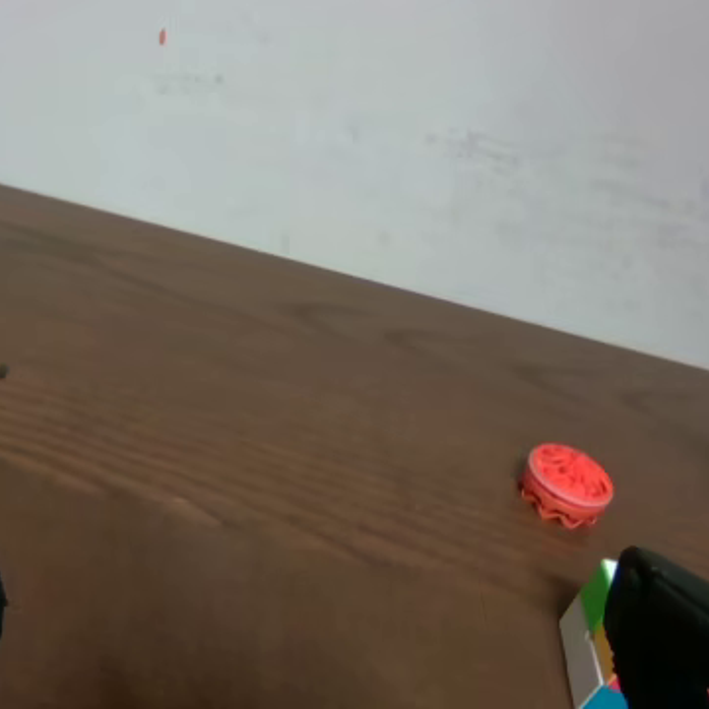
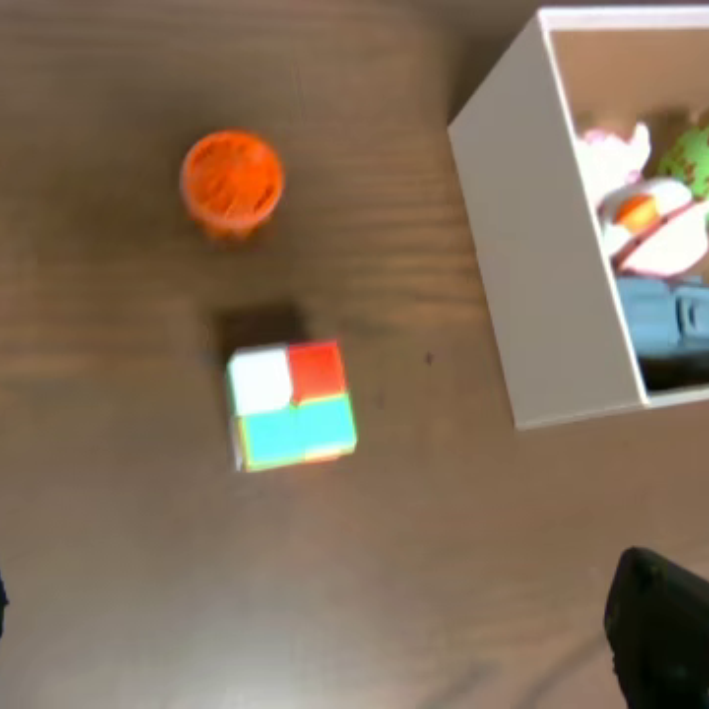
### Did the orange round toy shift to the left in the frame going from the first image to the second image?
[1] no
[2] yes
2

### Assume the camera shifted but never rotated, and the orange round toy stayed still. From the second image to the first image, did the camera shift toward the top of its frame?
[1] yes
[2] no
1

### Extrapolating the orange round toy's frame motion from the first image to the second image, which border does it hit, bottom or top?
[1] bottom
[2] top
2

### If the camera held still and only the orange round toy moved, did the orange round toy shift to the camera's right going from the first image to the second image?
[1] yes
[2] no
2

